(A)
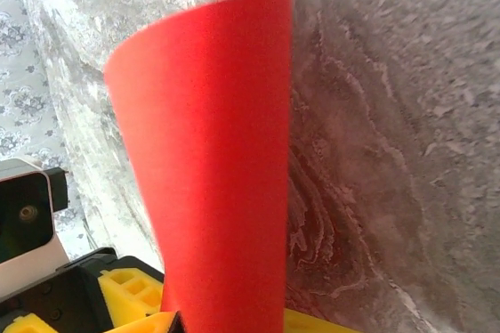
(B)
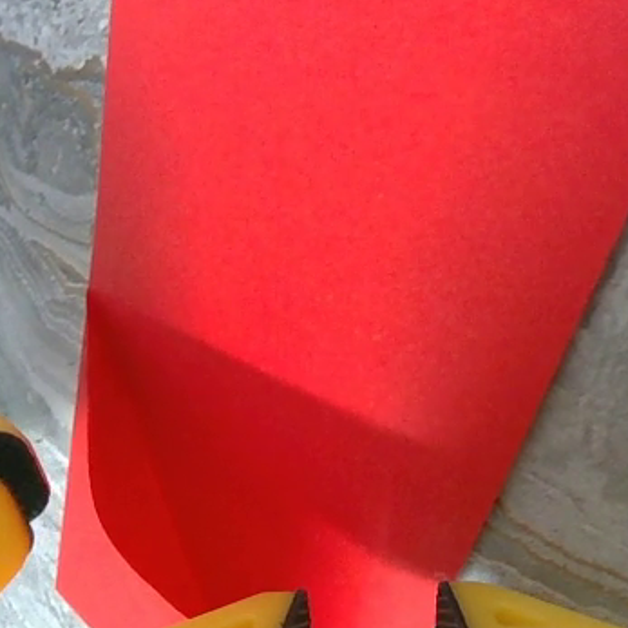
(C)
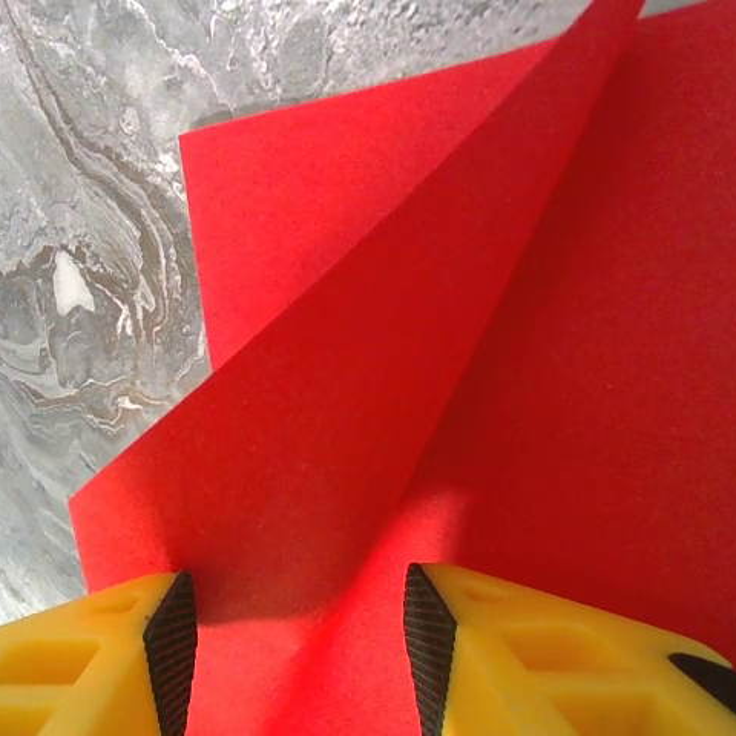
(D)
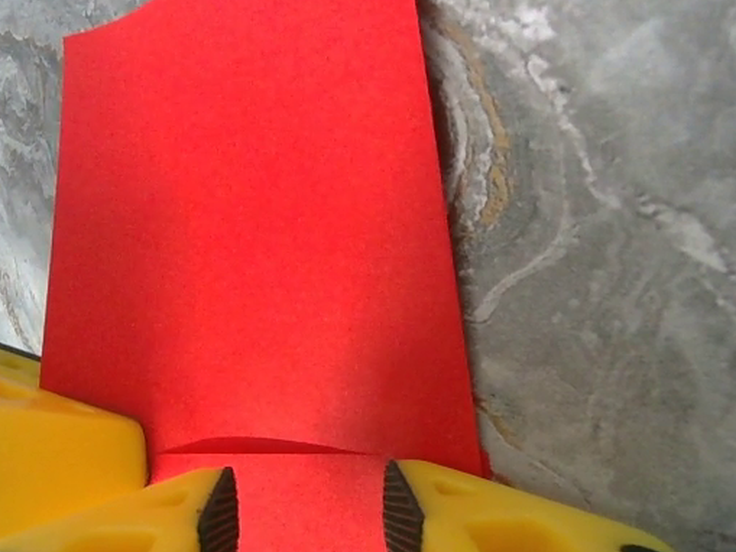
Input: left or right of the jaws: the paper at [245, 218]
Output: left
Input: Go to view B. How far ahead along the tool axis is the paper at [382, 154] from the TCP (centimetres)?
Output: approximately 2.8 cm
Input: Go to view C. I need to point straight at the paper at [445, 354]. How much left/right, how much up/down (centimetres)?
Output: right by 2.0 cm, up by 3.8 cm
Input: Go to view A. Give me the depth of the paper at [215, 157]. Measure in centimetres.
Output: approximately 5.2 cm
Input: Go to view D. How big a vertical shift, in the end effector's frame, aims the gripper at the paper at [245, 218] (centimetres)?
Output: up by 3.7 cm
